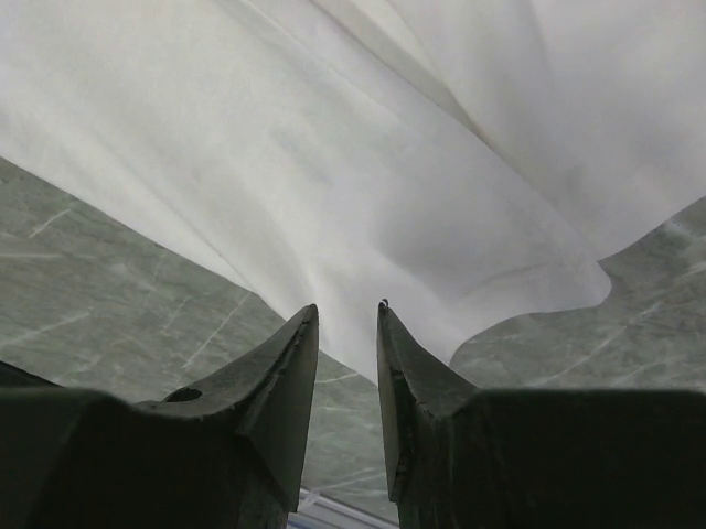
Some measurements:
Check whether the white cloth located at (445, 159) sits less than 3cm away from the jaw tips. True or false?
False.
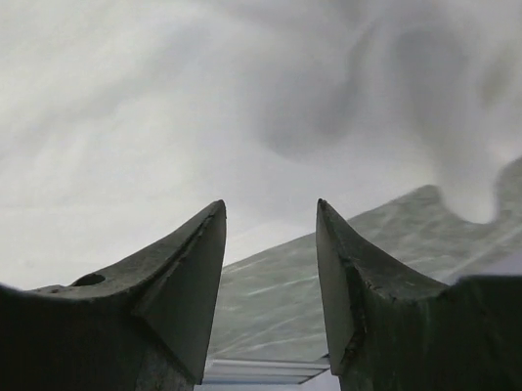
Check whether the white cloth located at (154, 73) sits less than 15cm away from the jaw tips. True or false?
True.
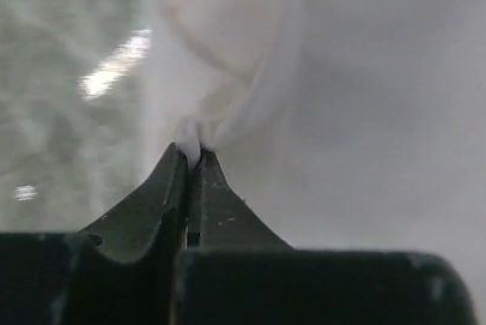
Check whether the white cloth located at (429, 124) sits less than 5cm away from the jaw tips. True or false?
False.
